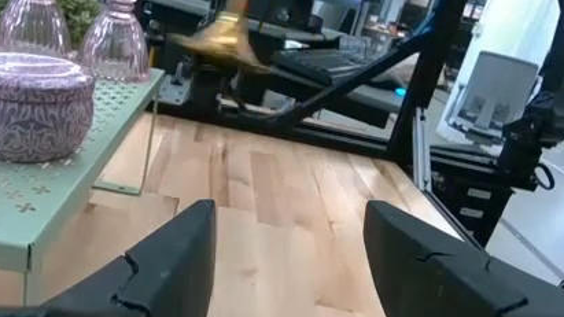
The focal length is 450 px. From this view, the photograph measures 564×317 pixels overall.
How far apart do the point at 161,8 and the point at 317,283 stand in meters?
0.920

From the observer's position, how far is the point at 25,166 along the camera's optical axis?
189 mm

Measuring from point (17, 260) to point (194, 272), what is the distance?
94 millimetres

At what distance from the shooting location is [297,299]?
1.288ft

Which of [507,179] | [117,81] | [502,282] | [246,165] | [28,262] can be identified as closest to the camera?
[502,282]

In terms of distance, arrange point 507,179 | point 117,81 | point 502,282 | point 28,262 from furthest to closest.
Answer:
1. point 507,179
2. point 117,81
3. point 28,262
4. point 502,282

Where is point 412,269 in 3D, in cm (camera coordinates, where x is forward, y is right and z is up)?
(8.5, 2.4, -2.1)

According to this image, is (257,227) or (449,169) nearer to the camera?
(257,227)

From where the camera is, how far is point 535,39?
3.393 meters

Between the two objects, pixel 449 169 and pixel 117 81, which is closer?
pixel 117 81

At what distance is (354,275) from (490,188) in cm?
50.4

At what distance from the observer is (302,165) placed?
670 mm

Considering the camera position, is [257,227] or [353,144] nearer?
[257,227]

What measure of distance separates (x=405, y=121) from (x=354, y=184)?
20.0cm

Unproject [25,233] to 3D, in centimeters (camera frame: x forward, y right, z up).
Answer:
(14.6, -8.8, -2.6)

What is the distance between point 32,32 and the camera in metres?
0.365

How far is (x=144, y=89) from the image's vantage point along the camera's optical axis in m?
0.365

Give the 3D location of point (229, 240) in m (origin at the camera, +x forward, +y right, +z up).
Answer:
(0.442, -0.053, -0.081)

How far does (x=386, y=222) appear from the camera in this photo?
0.095 metres

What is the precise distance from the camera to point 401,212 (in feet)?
0.329

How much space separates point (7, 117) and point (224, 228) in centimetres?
30.1

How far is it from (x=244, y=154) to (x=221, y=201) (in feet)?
0.489

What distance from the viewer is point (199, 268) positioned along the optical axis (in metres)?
0.086
